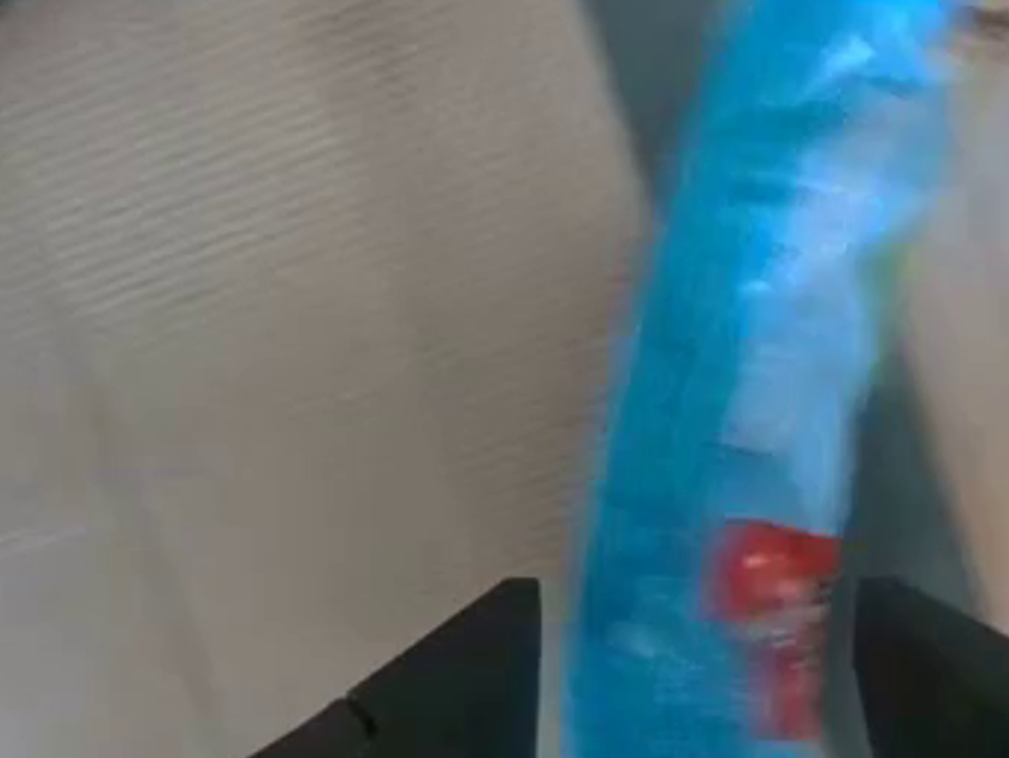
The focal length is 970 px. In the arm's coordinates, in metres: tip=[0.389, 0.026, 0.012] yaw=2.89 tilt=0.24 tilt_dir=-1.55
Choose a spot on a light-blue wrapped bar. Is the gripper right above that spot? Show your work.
Light-blue wrapped bar: pixel (741, 383)
Where the gripper would land: (702, 611)
Error right in the image ~ 0.005 m
Error up in the image ~ 0.026 m
Image right, in the arm's axes = (cos(yaw), sin(yaw)) = (cos(2.89), sin(2.89)) = (-0.969, 0.249)
Image up, in the arm's axes = (-sin(yaw), cos(yaw)) = (-0.249, -0.969)
Move = error right * image right + error up * image up = 0.005 * (-0.969, 0.249) + 0.026 * (-0.249, -0.969) = (-0.011, -0.024) m
Goal = tip + move = (0.389, 0.026) + (-0.011, -0.024) = (0.378, 0.002) m
Length of the move = sqrt((-0.011)**2 + (-0.024)**2) = 0.026 m
Lined up (within 0.02 m)? 0.026 >= 0.02, so no
